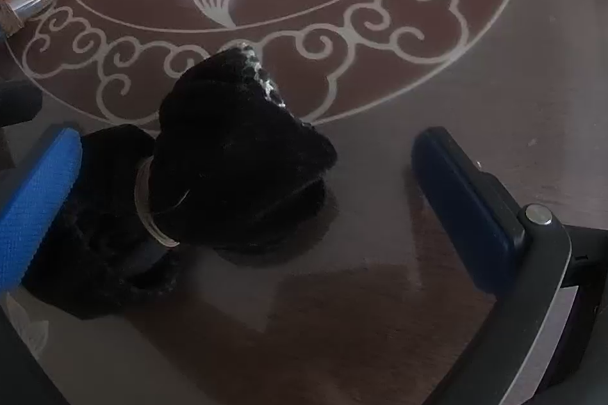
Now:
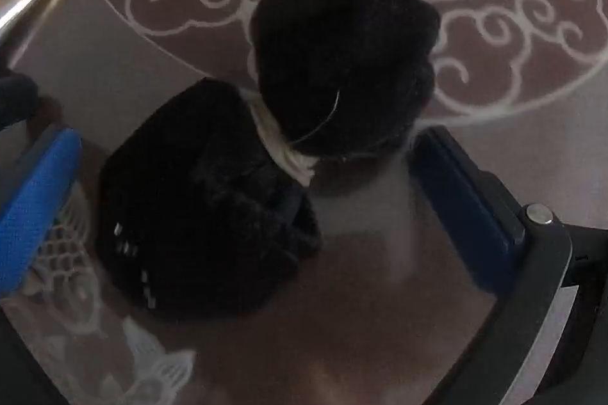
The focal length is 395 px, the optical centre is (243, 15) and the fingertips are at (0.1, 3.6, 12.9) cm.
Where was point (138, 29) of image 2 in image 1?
[31, 76]
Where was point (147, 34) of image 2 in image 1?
[36, 79]
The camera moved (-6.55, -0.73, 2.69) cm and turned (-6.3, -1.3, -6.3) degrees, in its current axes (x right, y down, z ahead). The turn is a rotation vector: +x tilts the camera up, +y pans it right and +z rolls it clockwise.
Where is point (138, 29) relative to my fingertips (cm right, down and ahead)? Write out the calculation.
Match in image 1: (31, 76)
Lens distortion: too large to triangulate
Depth by eye ≈ 16.1 cm
Right of the camera = (x - centre x) × depth / focal length = (138 - 243) × 16.1 / 395 = -4.3 cm
Down from the camera = (y - centre y) × depth / focal length = (29 - 15) × 16.1 / 395 = 0.6 cm
From the fingertips = (right, down, depth) - fingertips = (-4.3, 0.6, 16.1) - (0.1, 3.6, 12.9) = (-4.4, -3.0, 3.2) cm
Between the fingers? no
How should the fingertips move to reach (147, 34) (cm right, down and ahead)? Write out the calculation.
Match in image 1: (36, 79)
Lens distortion: too large to triangulate
Depth by eye ≈ 15.8 cm
Right of the camera = (x - centre x) × depth / focal length = (147 - 243) × 15.8 / 395 = -3.8 cm
Down from the camera = (y - centre y) × depth / focal length = (34 - 15) × 15.8 / 395 = 0.8 cm
From the fingertips = (right, down, depth) - fingertips = (-3.8, 0.8, 15.8) - (0.1, 3.6, 12.9) = (-3.9, -2.8, 2.9) cm
Between the fingers? no
